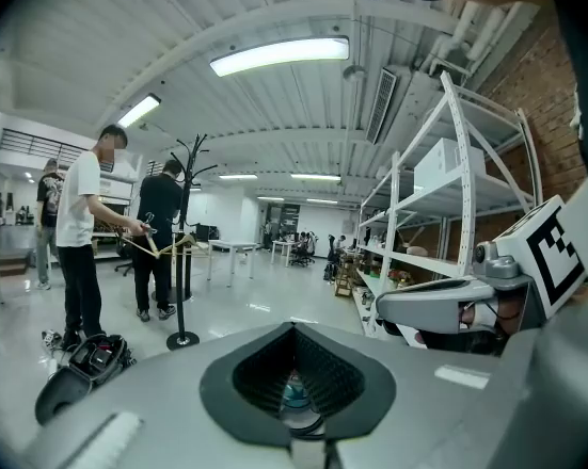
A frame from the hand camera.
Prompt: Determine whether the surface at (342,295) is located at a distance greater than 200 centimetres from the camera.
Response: yep

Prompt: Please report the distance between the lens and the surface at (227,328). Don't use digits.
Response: one hundred forty-two centimetres

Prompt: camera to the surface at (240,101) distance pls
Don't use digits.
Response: one hundred ninety-two centimetres

